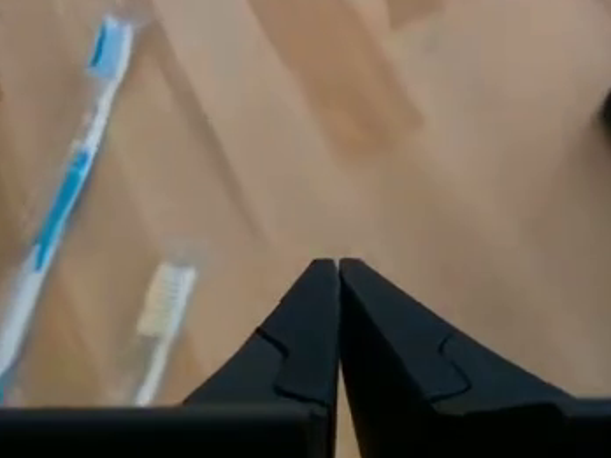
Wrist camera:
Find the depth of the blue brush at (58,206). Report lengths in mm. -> 258
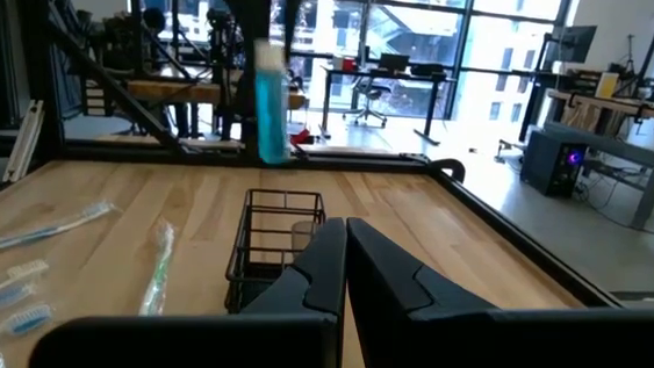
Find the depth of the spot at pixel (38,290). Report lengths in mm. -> 344
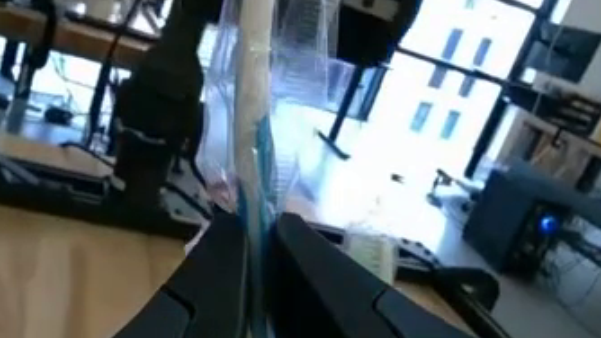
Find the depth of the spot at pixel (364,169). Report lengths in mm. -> 4034
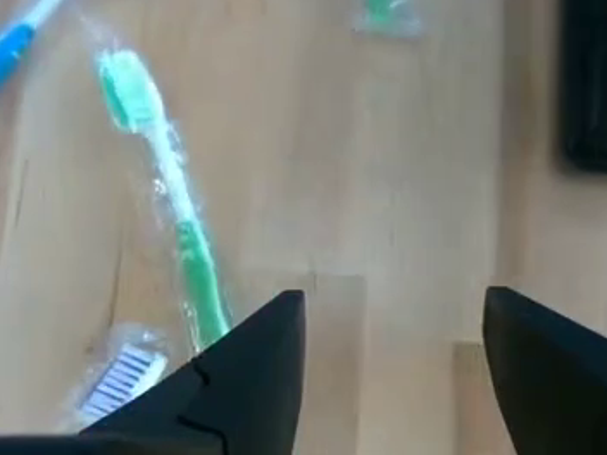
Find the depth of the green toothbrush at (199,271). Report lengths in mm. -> 201
